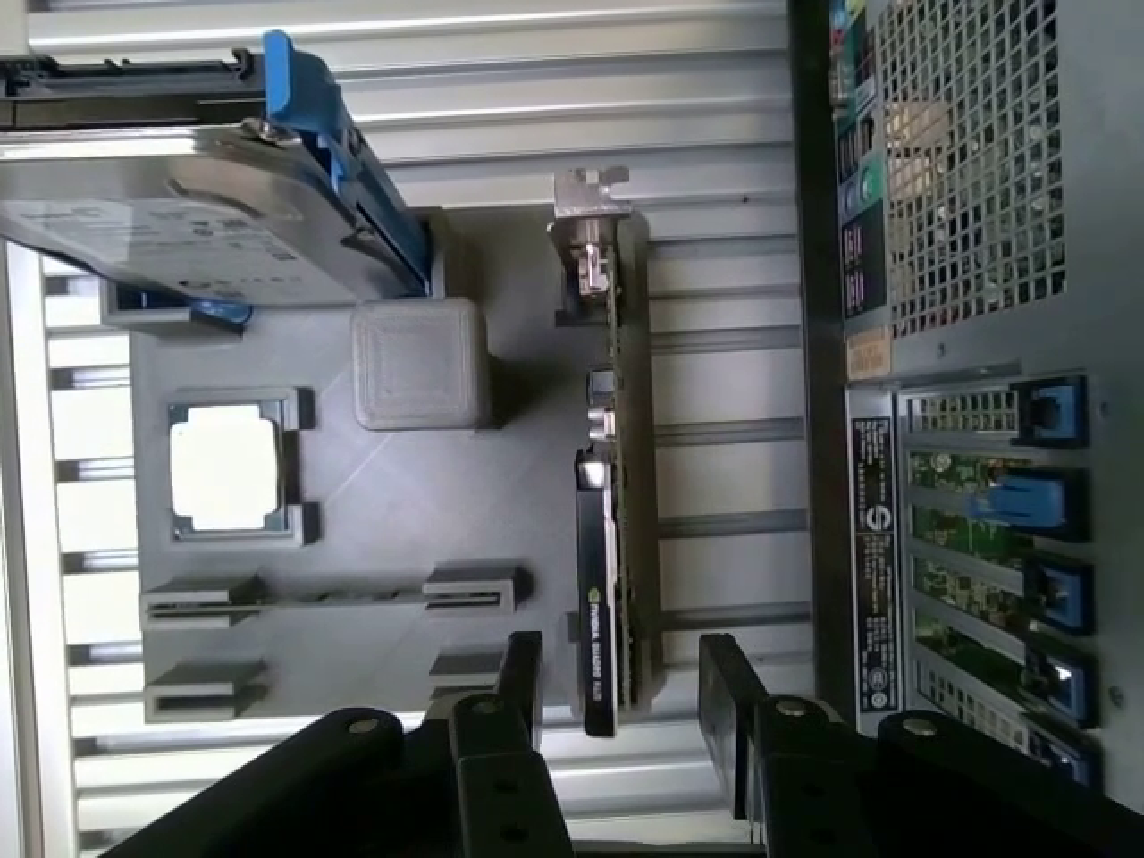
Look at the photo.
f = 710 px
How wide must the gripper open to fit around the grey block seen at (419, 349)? Width-wise, the grey block seen at (419, 349) comes in at 29mm.
